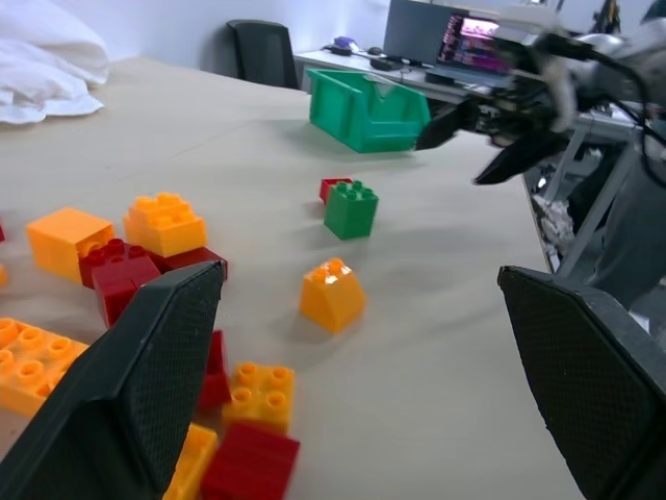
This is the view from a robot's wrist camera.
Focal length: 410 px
How far back from the lens is the spot at pixel (660,70)?
(1) 12.5 inches
(2) 18.7 inches
(3) 28.0 inches
Answer: (1) 12.5 inches
Can you estimate how far the spot at pixel (225,382) is from the spot at pixel (73,332)?
(1) 3.9 inches
(2) 6.6 inches
(3) 19.3 inches
(4) 11.3 inches
Answer: (1) 3.9 inches
Compare the depth of the spot at pixel (225,382) and the spot at pixel (143,315); which is closer to the camera?
(1) the spot at pixel (143,315)
(2) the spot at pixel (225,382)
Answer: (1) the spot at pixel (143,315)
Camera distance of the spot at pixel (634,479)?
(1) 2.4 inches
(2) 4.0 inches
(3) 0.9 inches
(4) 1.4 inches
Answer: (1) 2.4 inches
